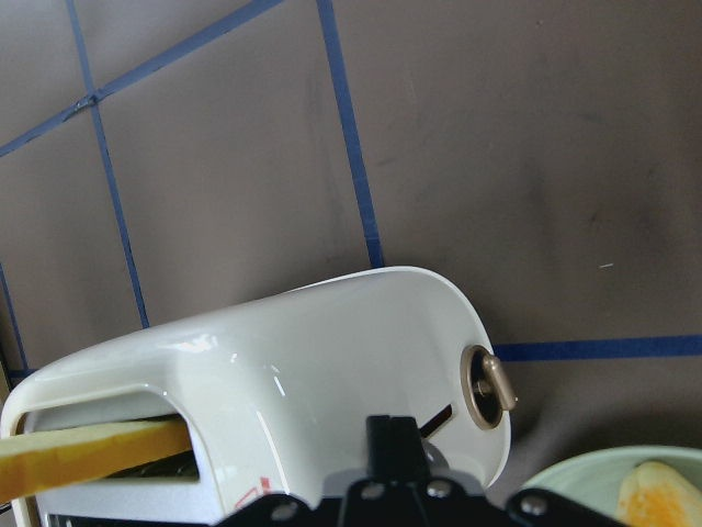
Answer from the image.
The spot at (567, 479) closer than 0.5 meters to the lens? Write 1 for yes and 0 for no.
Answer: 1
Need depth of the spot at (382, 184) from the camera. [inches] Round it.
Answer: ~12 inches.
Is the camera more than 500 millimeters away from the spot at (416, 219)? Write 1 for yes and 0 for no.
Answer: 0
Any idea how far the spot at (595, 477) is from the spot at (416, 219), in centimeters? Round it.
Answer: ~16 centimeters.
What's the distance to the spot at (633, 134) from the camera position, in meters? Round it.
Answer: ~0.23 meters.
